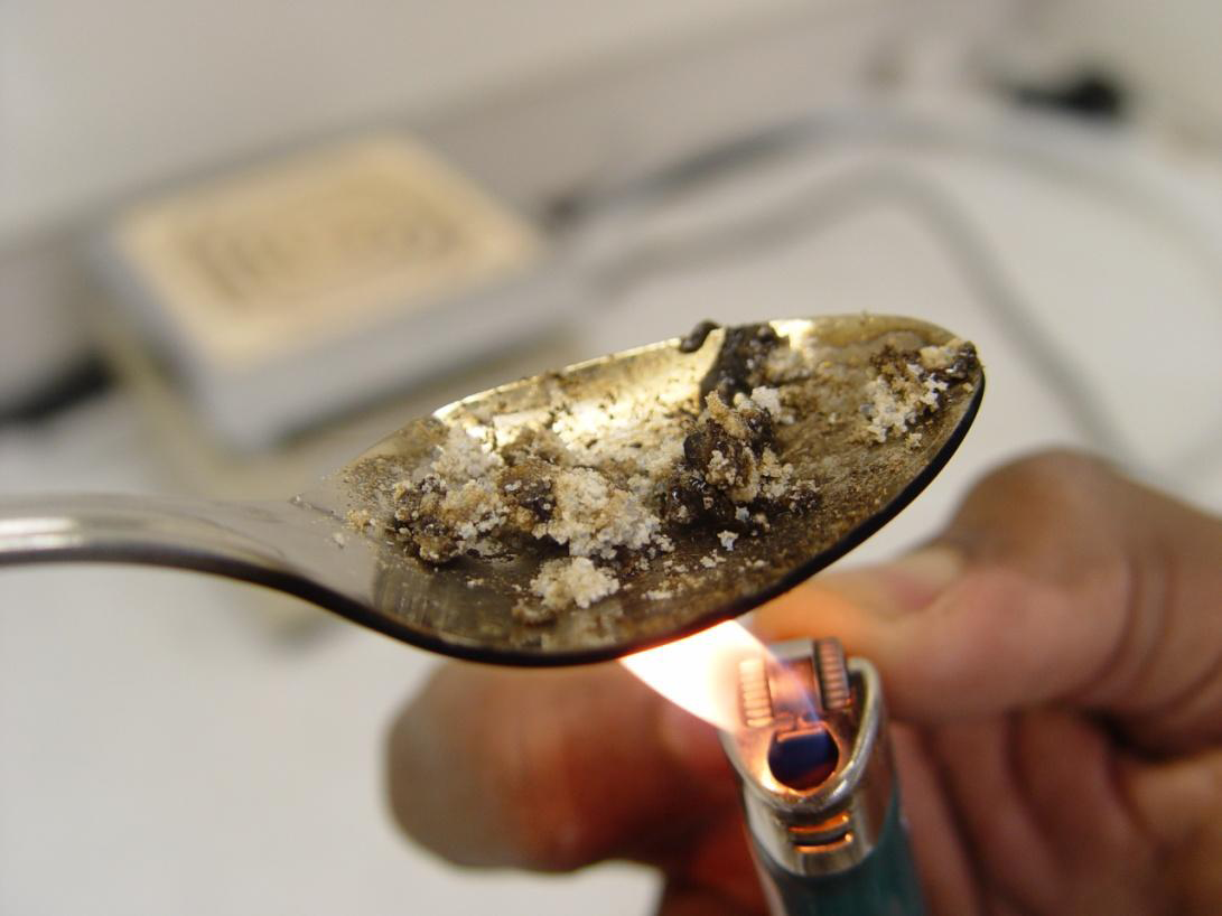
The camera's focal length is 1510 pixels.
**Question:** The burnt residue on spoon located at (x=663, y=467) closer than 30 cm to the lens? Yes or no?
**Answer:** Yes

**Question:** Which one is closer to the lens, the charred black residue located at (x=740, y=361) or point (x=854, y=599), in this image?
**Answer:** charred black residue located at (x=740, y=361)

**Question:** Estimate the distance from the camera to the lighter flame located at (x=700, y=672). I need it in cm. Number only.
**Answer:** 12.6

